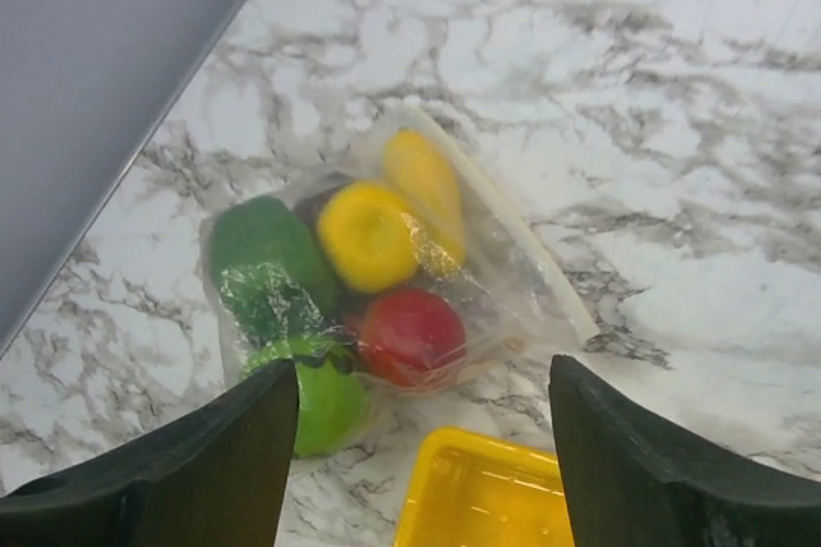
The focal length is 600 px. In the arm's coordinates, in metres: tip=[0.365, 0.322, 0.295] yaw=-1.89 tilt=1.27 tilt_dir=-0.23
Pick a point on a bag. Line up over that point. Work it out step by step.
Bag: pixel (389, 274)
Spot straight below the gripper: (544, 460)
Error right in the picture ≈ -0.087 m
Error up in the picture ≈ 0.116 m
Picture right, in the arm's axes = (cos(yaw), sin(yaw)) = (cos(-1.89), sin(-1.89)) = (-0.314, -0.949)
Picture up, in the arm's axes = (-sin(yaw), cos(yaw)) = (0.949, -0.314)
Move = error right · picture right + error up · picture up = -0.087 · (-0.314, -0.949) + 0.116 · (0.949, -0.314) = (0.137, 0.046) m
New position = tip + move = (0.365, 0.322) + (0.137, 0.046) = (0.502, 0.368) m
Length of the move = √(0.137² + 0.046²) = 0.145 m
Lined up already (within 0.02 m)? 0.145 ≥ 0.02, so no
